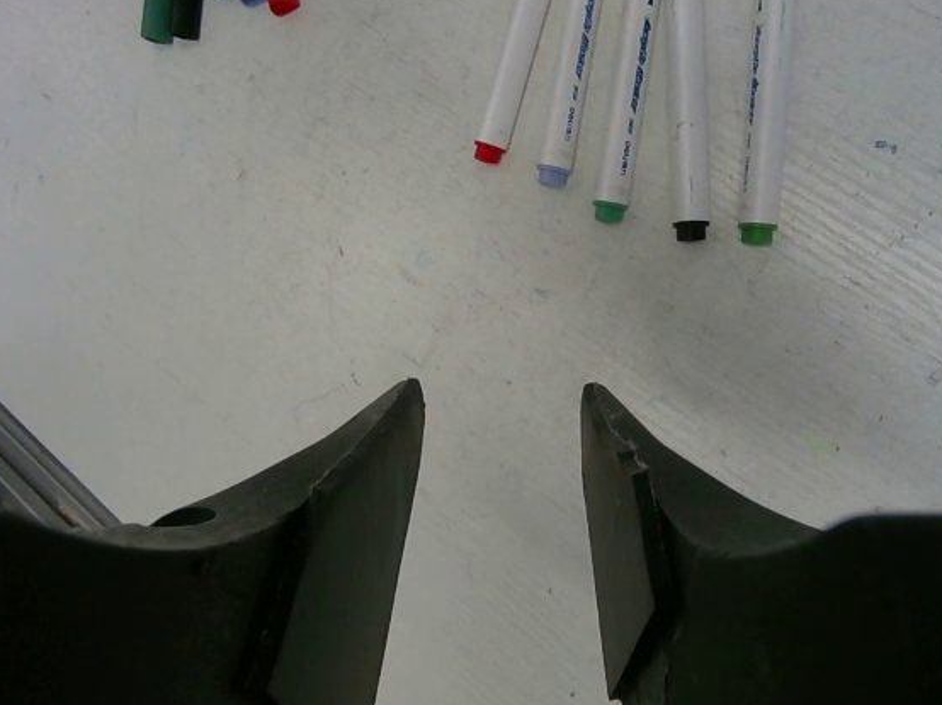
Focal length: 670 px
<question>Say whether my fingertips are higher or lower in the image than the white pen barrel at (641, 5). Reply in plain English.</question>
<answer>In the image, the fingertips appear lower than the white pen barrel at (641, 5).</answer>
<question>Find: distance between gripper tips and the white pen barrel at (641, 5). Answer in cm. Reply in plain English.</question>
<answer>The white pen barrel at (641, 5) sits 16.1 centimeters from the gripper's fingertips.</answer>
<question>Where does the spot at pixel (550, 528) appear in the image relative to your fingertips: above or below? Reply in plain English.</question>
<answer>In the image, the spot at pixel (550, 528) is below the fingertips.</answer>
